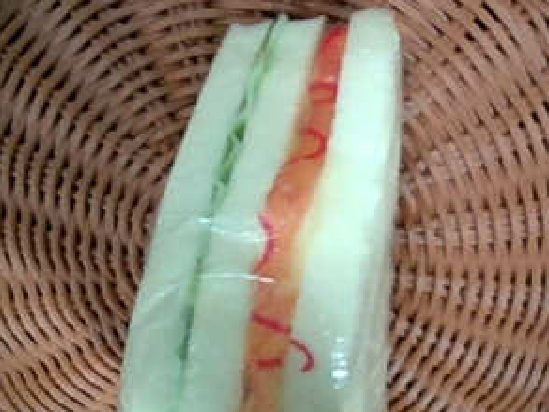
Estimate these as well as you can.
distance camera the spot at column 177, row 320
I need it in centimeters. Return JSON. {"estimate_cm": 14.0}
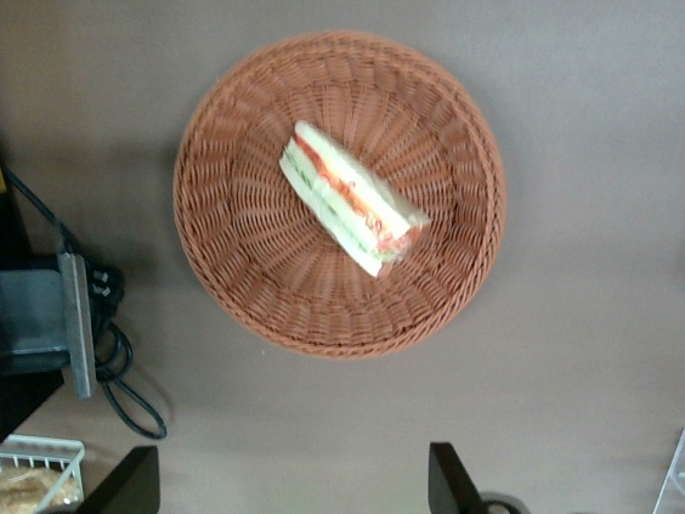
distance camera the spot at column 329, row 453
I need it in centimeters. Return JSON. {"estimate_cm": 58.5}
